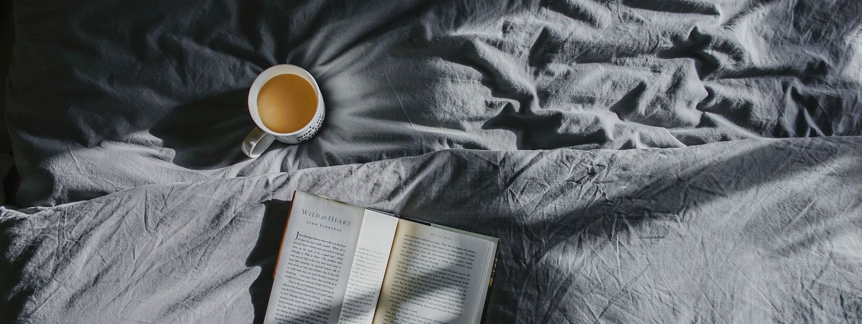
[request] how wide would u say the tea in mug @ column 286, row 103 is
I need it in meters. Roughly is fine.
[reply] 0.07 meters
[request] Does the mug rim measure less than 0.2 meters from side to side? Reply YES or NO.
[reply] YES
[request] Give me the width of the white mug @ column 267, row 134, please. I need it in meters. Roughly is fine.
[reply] 0.09 meters
